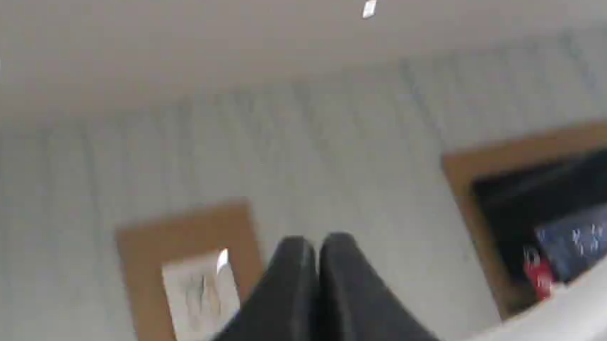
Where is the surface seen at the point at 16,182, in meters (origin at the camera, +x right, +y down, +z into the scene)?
(-0.687, 0.029, 1.536)

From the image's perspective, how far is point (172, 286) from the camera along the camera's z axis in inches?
60.94

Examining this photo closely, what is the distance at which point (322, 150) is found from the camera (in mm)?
1708

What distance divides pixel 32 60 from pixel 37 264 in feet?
1.558

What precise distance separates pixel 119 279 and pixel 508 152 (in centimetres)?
109.5

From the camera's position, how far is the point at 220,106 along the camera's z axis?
1.690 meters

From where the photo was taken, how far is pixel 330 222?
1.652 m

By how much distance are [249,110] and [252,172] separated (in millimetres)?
173

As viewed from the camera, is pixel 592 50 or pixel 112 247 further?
pixel 592 50

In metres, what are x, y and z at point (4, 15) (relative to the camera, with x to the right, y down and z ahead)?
(-0.562, -0.291, 1.189)

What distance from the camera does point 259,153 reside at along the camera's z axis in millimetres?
1674

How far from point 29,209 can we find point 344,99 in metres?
0.853

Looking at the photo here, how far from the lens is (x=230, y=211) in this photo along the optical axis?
1.622 meters

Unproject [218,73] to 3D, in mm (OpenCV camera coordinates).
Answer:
(-214, -242, 1585)

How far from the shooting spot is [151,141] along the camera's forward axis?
1.628 m

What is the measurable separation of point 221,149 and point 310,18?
419mm

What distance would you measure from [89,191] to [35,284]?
242 millimetres

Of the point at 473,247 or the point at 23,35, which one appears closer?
the point at 23,35

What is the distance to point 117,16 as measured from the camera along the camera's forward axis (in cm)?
128.0

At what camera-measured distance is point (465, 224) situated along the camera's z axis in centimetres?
171.1

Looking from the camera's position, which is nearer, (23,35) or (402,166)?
(23,35)
